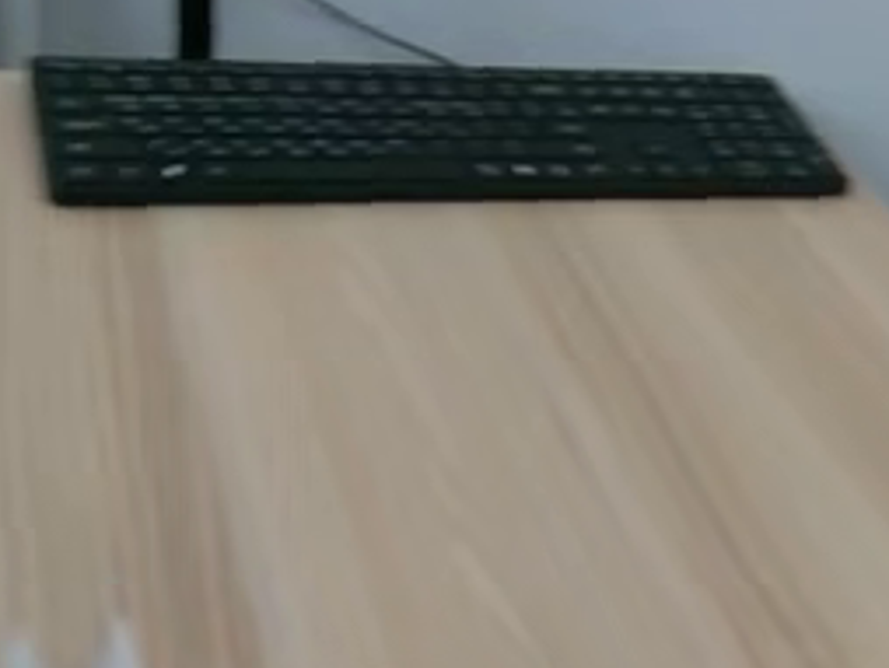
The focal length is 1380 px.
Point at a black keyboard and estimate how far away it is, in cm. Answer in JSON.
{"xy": [141, 134], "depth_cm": 62.5}
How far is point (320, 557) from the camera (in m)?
0.468
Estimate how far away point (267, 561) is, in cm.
46.2
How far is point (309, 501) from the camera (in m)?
0.487
